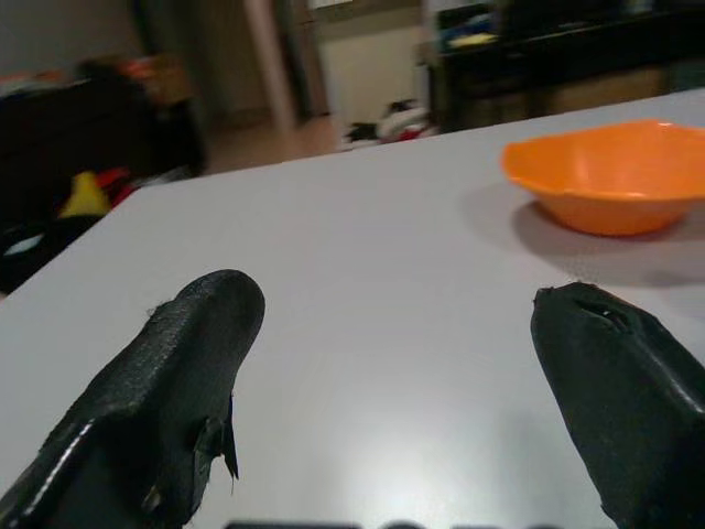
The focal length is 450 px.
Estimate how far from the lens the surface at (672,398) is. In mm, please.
That's 62 millimeters.
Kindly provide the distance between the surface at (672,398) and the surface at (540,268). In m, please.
Estimated: 0.307 meters.
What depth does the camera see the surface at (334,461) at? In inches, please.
I'd say 9.3 inches.
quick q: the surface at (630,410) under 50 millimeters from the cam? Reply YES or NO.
NO
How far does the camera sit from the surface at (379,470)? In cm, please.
I'd estimate 22.6 centimeters.
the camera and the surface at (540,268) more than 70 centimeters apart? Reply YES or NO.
NO
